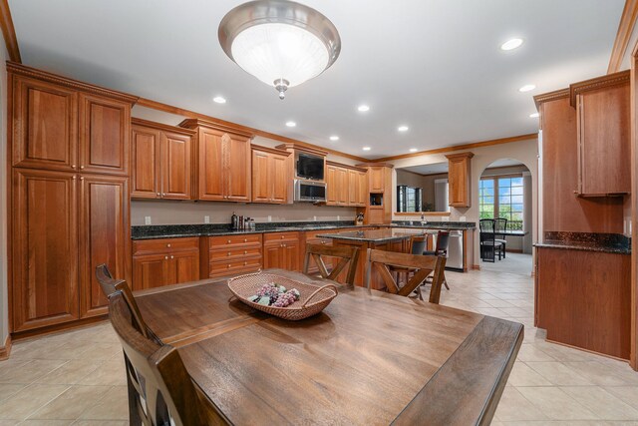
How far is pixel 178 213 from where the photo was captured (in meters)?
4.04

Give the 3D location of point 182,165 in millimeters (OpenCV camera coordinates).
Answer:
(-1842, -648, 3814)

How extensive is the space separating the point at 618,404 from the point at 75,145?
4.70 m

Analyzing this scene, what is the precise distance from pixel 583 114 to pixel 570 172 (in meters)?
0.54

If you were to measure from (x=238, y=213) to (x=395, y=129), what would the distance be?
10.1 ft

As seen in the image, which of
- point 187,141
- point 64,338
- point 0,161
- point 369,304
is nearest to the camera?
point 369,304

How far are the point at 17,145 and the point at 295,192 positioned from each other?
3.55m

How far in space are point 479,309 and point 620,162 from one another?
1940 mm

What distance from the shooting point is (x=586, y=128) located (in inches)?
98.3

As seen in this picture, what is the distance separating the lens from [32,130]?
2.54 meters

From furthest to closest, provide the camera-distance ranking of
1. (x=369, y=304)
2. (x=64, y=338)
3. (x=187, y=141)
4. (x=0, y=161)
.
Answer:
(x=187, y=141) → (x=64, y=338) → (x=0, y=161) → (x=369, y=304)

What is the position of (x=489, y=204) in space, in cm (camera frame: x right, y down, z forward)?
(548, -29, 903)

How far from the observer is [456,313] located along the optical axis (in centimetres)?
121

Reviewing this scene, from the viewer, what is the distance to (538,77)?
307 centimetres

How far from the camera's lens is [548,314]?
2.53 metres

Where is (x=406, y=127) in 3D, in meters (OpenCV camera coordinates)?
(1.48, -1.46, 4.79)

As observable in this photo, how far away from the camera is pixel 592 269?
232 centimetres

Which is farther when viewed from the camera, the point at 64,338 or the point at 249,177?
the point at 249,177

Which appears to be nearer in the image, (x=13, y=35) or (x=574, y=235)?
(x=13, y=35)

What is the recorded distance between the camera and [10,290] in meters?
2.41

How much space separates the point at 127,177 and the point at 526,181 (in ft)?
31.6

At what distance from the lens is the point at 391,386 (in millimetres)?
708

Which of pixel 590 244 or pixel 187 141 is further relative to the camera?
pixel 187 141
